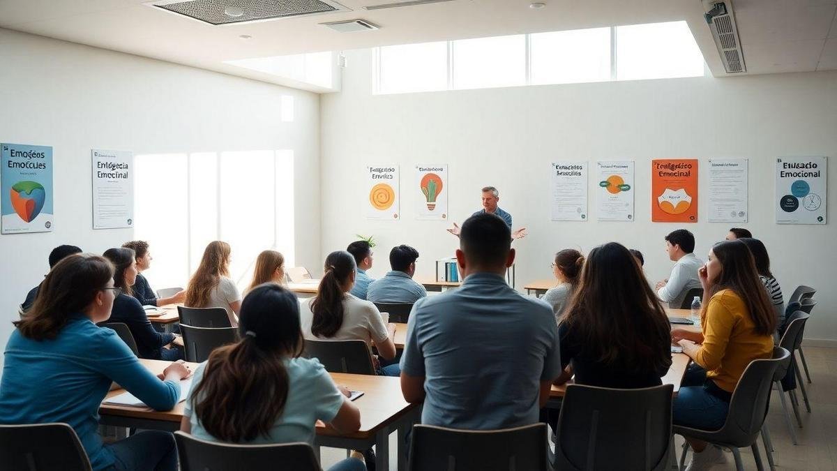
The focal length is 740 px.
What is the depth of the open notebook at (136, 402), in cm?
286.9
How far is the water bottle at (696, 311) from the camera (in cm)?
496.1
